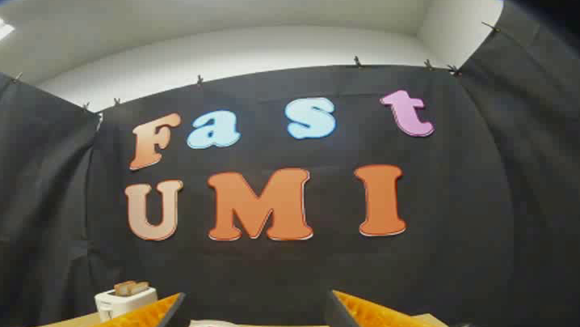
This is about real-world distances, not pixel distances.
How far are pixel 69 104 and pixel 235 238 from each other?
3.961ft

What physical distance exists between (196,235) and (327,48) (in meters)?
1.290

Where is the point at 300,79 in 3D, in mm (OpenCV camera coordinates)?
(55, -466, 1026)

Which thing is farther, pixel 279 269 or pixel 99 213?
pixel 99 213

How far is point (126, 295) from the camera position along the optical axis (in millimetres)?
486

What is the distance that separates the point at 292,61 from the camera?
3.796ft

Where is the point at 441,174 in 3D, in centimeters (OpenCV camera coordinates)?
(51.1, 1.8, 78.8)

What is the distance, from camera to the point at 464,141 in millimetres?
827

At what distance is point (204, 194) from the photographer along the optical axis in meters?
0.859

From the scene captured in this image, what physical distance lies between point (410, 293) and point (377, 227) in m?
0.308

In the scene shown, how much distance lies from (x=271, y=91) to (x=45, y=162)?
3.401ft

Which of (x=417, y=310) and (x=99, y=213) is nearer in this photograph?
(x=417, y=310)

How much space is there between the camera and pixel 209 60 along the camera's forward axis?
1.243 metres

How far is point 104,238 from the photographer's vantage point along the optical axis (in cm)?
84.4

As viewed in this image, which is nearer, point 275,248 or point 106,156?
point 275,248

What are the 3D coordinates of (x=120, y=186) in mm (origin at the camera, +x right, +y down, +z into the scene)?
(-696, 94, 932)

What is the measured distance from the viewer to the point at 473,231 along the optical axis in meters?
0.688

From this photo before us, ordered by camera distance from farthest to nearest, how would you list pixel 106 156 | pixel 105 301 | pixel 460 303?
pixel 106 156 → pixel 460 303 → pixel 105 301

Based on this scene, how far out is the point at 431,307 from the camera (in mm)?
596

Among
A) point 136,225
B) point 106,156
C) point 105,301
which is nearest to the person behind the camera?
point 105,301

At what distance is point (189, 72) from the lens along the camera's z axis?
3.994ft

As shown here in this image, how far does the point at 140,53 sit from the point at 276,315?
82.20 inches

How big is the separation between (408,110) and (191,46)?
1.300 m
